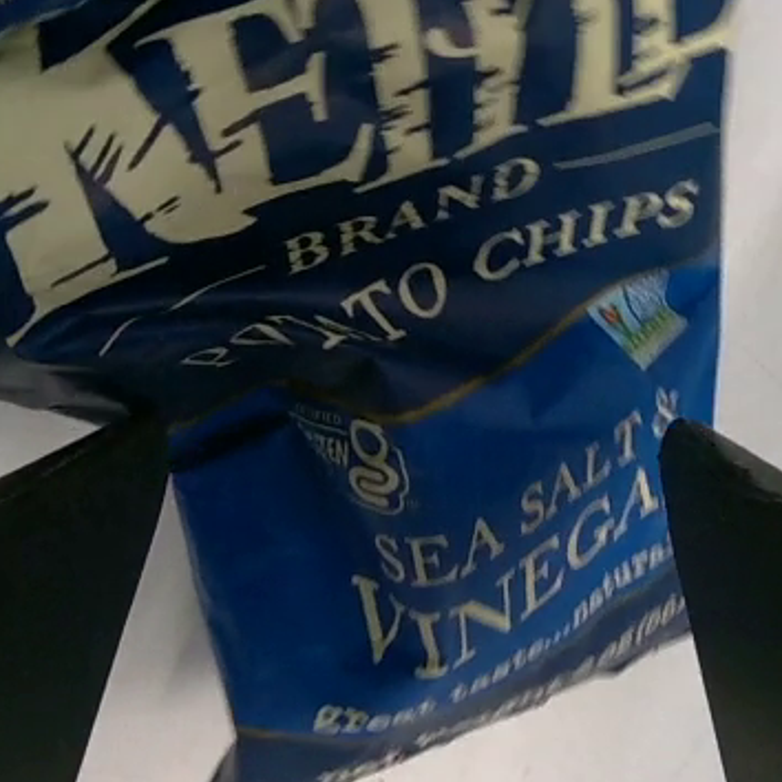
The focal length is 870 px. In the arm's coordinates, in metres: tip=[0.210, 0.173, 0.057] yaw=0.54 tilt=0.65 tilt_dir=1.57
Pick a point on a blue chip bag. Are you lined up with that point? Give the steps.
Blue chip bag: at (321, 157)
Spot straight below the gripper: (410, 431)
Offset right in the picture ≈ -0.018 m
Offset up in the picture ≈ 0.050 m
Picture right, in the arm's axes = (cos(yaw), sin(yaw)) = (cos(0.54), sin(0.54)) = (0.858, 0.514)
Picture up, in the arm's axes = (-sin(yaw), cos(yaw)) = (-0.514, 0.858)
Move = offset right × picture right + offset up × picture up = -0.018 × (0.858, 0.514) + 0.050 × (-0.514, 0.858) = (-0.041, 0.034) m
Goal = tip + move = (0.210, 0.173) + (-0.041, 0.034) = (0.169, 0.207) m
Distance to move = √((-0.041)² + 0.034²) = 0.053 m
Lined up (within 0.02 m)? 0.053 ≥ 0.02, so no
